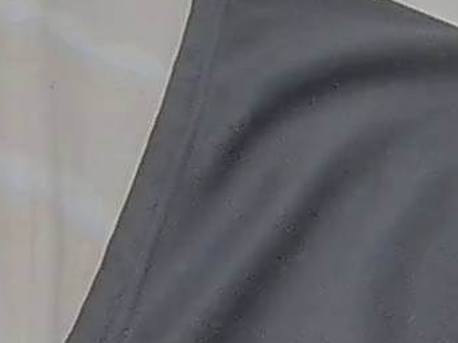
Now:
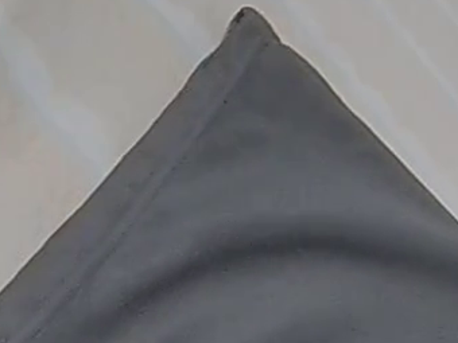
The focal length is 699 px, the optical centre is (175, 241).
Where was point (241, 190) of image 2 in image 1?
[271, 58]
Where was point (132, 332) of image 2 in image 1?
[239, 179]
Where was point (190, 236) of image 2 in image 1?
[248, 101]
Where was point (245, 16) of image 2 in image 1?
out of view
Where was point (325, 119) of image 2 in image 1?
out of view
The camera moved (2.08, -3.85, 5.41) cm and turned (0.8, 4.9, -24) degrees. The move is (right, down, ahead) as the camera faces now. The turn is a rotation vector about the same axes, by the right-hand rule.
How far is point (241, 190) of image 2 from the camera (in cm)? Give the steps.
Same point in image 1: (271, 58)
Lens distortion: small
Without the rotation = (271, 58) rotated by (-0.8, -4.9, 24) degrees = (275, 112)
Parallax in y = 112 − 190 = -78 px
Pixels from centre = 112 − 241 = -129 px
Depth = (focal length × move down − pixels from centre × move ahead) ÷ parallax = (699 × (-3.85) − (-129) × 5.41) ÷ (-78) = (-2691.15 − (-697.89)) ÷ (-78) = -1993.26 ÷ (-78) = 25.6 cm
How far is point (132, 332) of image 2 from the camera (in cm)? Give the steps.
Same point in image 1: (239, 179)
Lens distortion: small
Without the rotation = (239, 179) rotated by (-0.8, -4.9, 24) degrees = (198, 208)
Parallax in y = 208 − 332 = -124 px
Pixels from centre = 208 − 241 = -33 px
Depth = (focal length × move down − pixels from centre × move ahead) ÷ parallax = (699 × (-3.85) − (-33) × 5.41) ÷ (-124) = (-2691.15 − (-178.53)) ÷ (-124) = -2512.62 ÷ (-124) = 20.3 cm
